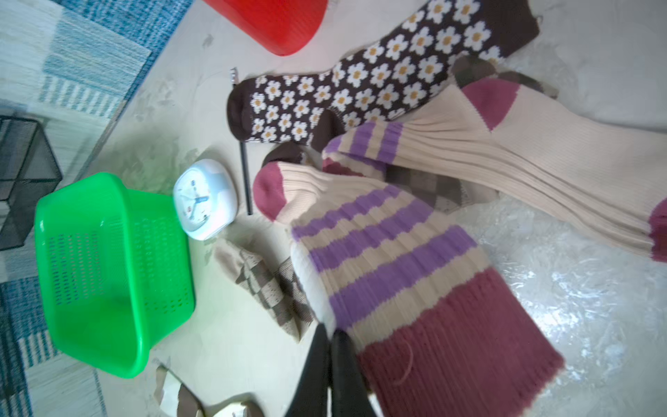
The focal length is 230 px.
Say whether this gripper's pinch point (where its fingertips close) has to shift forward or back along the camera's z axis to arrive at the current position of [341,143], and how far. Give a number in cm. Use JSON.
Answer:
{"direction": "forward", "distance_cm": 11.0}

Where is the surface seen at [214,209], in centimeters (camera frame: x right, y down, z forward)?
(-15.1, 0.4, 30.9)

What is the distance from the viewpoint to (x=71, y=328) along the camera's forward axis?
45.3 centimetres

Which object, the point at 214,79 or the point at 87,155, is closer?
the point at 214,79

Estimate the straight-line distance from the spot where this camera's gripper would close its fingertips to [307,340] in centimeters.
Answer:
23.3

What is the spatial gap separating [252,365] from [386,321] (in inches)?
13.51

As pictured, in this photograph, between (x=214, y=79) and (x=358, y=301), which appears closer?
(x=358, y=301)

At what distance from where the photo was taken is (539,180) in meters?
0.180

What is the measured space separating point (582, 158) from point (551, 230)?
53 mm

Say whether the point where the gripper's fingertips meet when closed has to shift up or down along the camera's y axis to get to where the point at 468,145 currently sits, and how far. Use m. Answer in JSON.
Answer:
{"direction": "up", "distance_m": 0.096}

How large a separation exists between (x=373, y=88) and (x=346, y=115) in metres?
0.036

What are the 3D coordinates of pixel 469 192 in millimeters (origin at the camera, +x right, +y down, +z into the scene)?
(122, -11, 204)

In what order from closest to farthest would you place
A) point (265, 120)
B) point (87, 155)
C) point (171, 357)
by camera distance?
1. point (265, 120)
2. point (171, 357)
3. point (87, 155)

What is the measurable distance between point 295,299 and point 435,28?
0.998 ft

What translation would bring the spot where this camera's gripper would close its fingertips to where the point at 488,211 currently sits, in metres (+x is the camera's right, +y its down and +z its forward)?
(0.137, -0.047, 0.106)

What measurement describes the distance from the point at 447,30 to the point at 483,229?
165 mm

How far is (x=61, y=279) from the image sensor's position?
1.562 feet

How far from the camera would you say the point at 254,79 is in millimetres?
304

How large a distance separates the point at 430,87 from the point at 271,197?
198 mm

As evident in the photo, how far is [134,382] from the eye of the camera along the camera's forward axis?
0.518m

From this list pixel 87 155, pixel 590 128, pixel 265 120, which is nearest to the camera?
pixel 590 128

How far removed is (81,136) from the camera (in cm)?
52.5

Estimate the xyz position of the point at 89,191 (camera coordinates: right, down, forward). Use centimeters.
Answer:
(-40.8, -2.3, 39.7)

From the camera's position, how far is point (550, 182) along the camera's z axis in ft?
0.586

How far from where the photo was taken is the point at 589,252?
17.5cm

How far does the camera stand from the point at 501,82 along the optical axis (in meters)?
0.175
